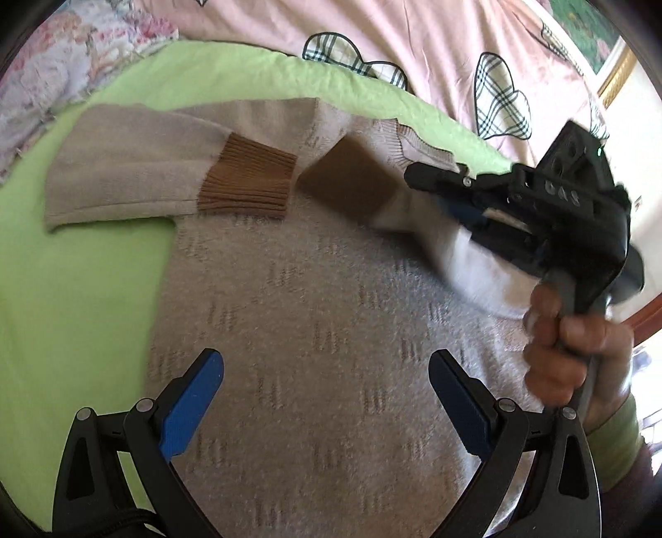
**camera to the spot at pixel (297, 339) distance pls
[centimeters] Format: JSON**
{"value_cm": 14.7}

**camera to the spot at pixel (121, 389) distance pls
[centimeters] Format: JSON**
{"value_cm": 9.5}

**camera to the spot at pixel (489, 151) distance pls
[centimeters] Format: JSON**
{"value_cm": 40.0}

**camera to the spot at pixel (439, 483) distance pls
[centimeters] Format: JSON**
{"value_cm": 12.2}

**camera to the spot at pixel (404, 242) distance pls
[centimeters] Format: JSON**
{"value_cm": 22.3}

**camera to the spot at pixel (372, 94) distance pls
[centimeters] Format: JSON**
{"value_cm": 32.4}

